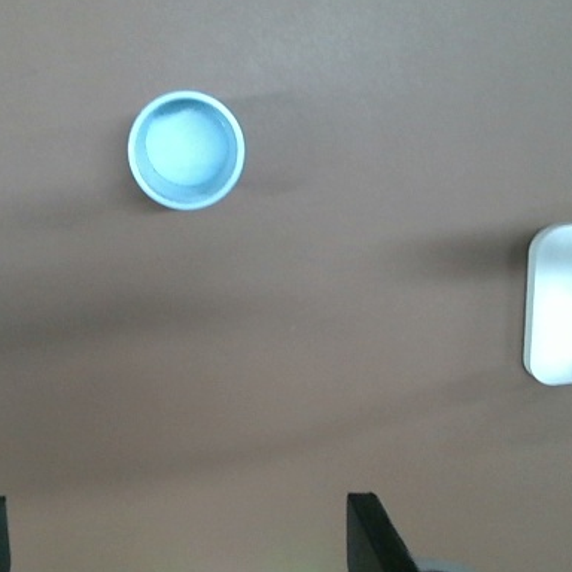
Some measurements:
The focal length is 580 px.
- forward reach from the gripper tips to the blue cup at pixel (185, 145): 14.7 in
